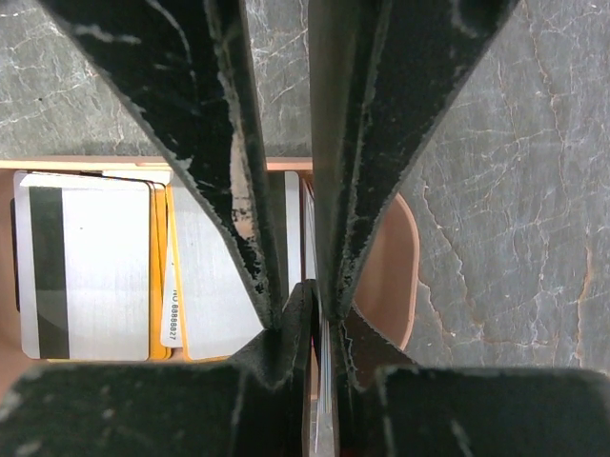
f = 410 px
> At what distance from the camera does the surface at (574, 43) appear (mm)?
The camera is 195 mm from the surface at (574, 43).
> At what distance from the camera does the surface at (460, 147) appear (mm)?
The camera is 202 mm from the surface at (460, 147).
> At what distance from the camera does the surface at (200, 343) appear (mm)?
The camera is 195 mm from the surface at (200, 343).
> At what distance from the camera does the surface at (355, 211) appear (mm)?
The camera is 67 mm from the surface at (355, 211).
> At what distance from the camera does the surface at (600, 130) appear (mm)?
The camera is 207 mm from the surface at (600, 130).
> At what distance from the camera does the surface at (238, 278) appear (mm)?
The camera is 189 mm from the surface at (238, 278).
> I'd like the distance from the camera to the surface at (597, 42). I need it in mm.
Looks like 196 mm.
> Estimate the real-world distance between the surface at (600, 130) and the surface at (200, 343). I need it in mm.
Roughly 229 mm.
